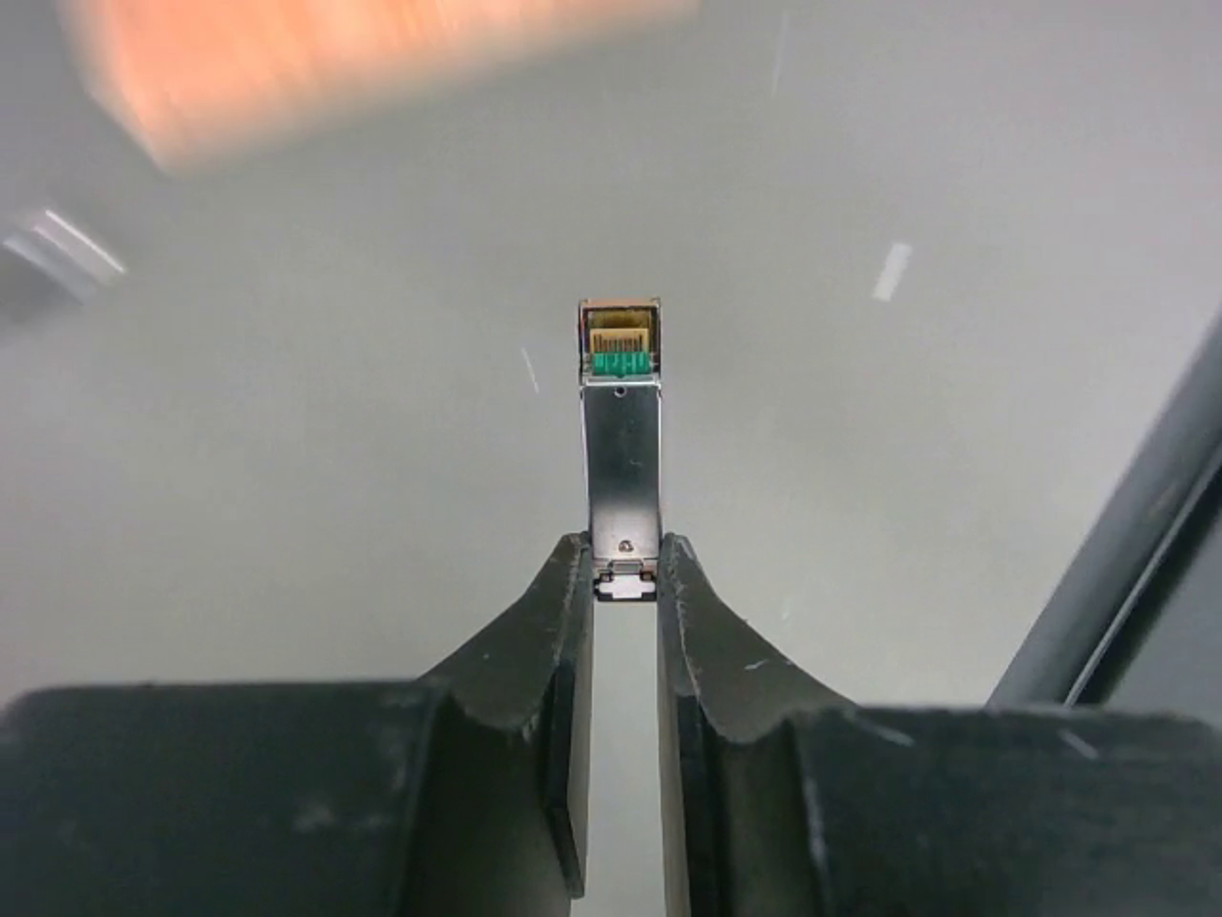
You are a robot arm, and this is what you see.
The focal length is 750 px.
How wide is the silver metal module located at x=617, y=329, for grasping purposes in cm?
1.3 centimetres.
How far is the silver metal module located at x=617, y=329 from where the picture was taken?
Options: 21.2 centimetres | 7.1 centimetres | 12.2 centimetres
12.2 centimetres
